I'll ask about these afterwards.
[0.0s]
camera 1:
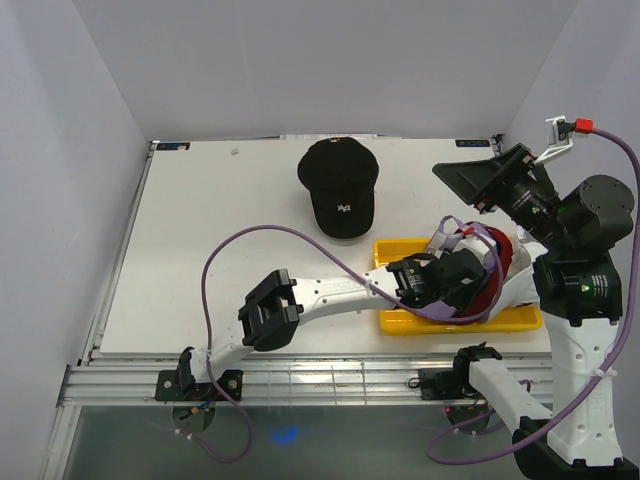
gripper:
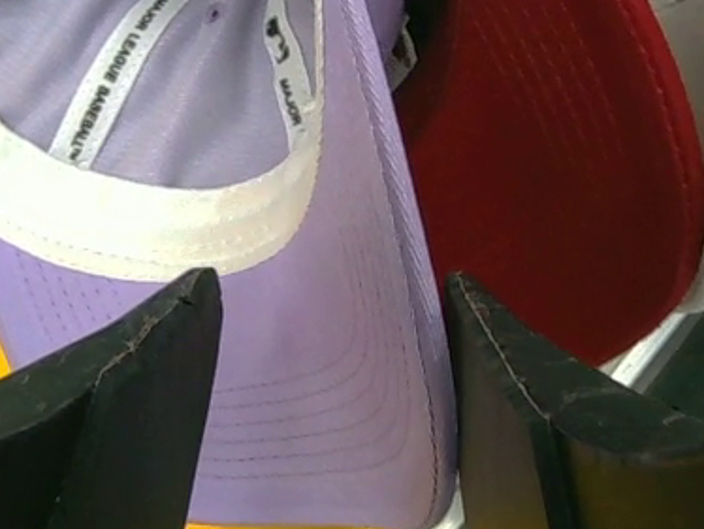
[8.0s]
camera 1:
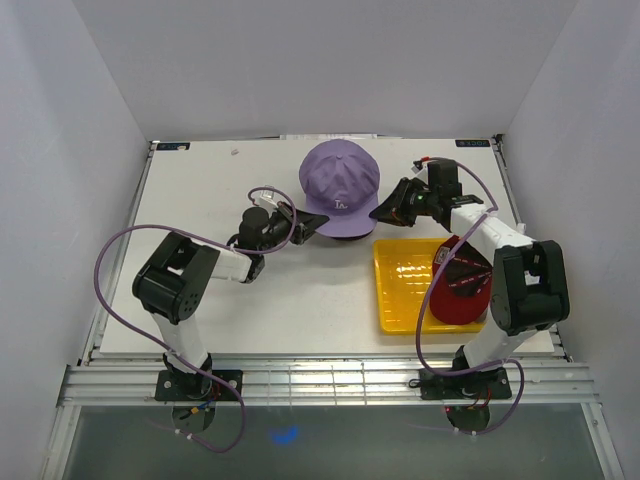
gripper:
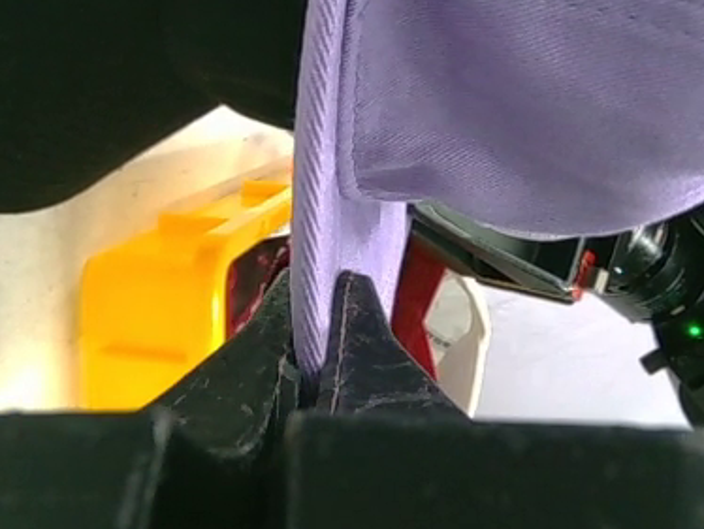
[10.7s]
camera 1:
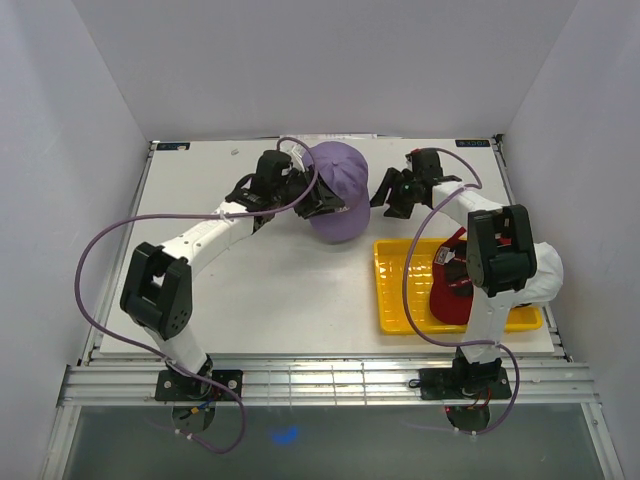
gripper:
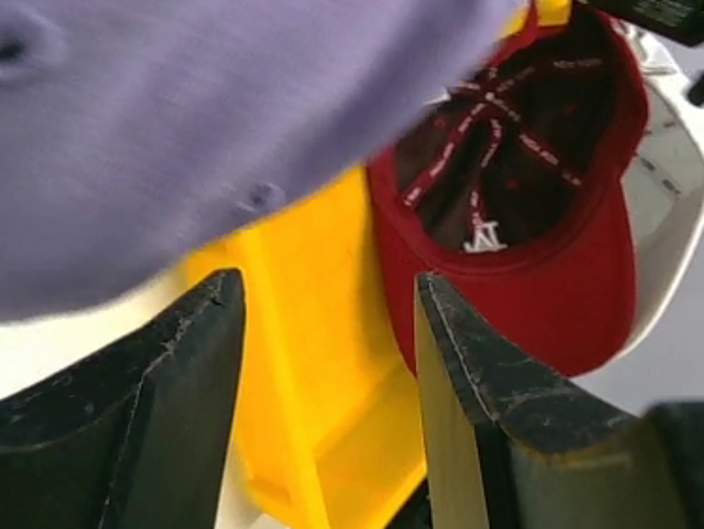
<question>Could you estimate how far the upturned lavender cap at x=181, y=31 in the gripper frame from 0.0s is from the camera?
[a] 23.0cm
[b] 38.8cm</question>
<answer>[a]</answer>
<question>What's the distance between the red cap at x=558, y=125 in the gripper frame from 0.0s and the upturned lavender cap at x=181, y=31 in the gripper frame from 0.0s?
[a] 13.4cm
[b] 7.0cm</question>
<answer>[a]</answer>
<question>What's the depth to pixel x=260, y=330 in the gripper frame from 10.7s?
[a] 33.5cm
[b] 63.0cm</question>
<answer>[a]</answer>
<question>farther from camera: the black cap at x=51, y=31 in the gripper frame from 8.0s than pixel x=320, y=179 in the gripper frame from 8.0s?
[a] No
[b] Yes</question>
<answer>[b]</answer>
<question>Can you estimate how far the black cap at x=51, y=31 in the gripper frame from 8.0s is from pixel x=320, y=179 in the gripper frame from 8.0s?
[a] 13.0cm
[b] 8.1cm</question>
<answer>[b]</answer>
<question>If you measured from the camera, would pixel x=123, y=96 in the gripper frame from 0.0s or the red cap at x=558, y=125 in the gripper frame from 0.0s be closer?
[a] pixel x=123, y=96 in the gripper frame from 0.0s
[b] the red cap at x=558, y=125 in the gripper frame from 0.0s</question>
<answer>[b]</answer>
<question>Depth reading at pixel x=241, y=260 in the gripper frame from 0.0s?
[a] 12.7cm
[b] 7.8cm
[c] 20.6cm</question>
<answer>[c]</answer>
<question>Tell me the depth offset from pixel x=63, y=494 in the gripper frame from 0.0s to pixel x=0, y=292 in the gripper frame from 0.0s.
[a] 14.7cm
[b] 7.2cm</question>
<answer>[a]</answer>
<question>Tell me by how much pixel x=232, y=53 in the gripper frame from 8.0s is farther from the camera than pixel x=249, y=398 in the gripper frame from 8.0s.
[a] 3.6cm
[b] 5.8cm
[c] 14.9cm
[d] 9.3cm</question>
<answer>[b]</answer>
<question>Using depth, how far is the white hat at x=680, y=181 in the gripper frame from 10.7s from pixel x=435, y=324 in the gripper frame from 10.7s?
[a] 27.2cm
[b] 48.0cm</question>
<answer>[b]</answer>
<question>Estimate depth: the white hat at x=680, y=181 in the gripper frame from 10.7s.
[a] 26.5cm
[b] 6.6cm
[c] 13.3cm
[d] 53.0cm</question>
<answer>[d]</answer>
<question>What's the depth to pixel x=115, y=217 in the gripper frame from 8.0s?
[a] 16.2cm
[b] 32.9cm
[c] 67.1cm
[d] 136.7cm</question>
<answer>[b]</answer>
